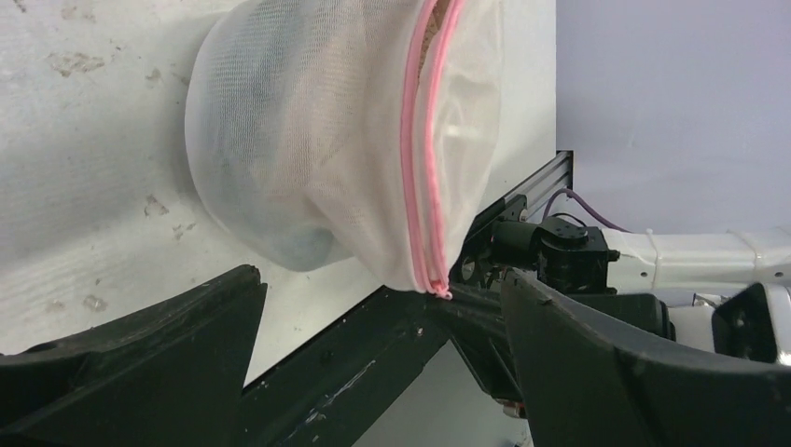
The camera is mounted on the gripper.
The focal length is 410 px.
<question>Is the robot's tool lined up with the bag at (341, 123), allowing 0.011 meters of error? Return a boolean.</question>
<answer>False</answer>
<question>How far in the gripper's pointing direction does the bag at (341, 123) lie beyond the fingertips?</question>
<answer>Estimated 0.071 meters.</answer>
